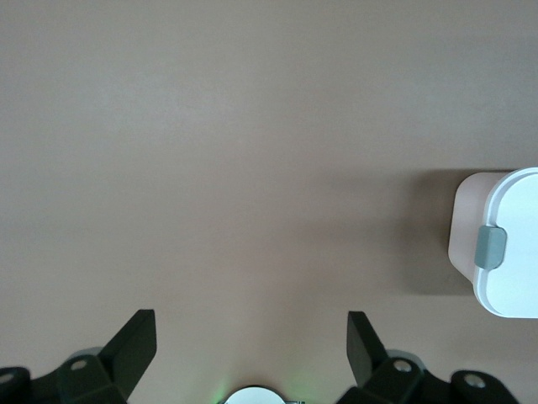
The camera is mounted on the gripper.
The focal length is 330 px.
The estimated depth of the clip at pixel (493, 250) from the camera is 476 mm.
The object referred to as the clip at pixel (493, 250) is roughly 68 mm long.
